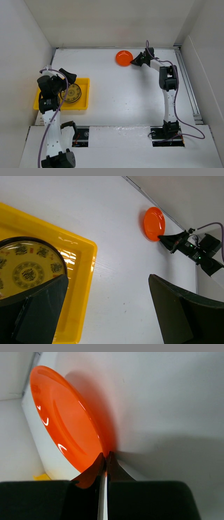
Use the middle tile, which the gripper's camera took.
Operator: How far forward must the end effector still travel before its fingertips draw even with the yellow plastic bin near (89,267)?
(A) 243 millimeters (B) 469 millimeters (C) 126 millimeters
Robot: (C)
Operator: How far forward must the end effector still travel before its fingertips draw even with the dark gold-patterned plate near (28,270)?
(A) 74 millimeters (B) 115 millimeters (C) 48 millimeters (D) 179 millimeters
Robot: (A)
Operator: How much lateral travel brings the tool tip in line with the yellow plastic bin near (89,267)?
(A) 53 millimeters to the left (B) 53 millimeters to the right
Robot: (A)
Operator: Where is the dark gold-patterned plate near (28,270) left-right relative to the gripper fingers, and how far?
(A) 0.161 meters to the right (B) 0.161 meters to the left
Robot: (B)
